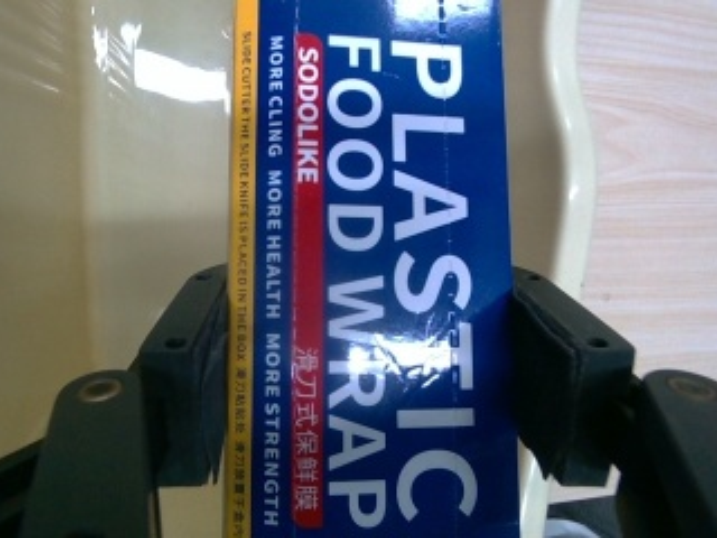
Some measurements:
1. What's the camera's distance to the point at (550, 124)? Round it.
Roughly 0.12 metres.
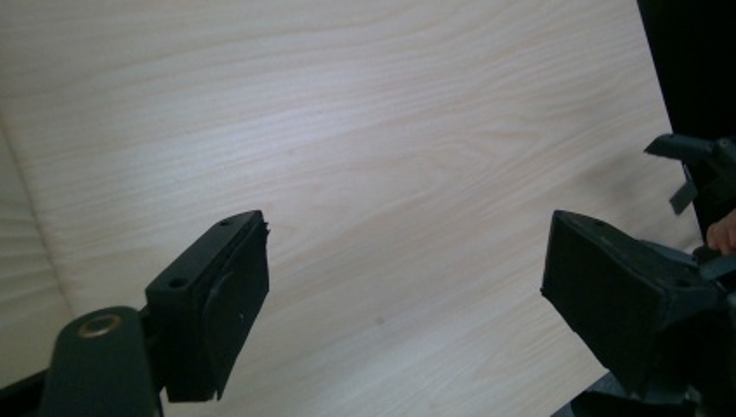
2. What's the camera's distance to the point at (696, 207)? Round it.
Roughly 0.43 metres.
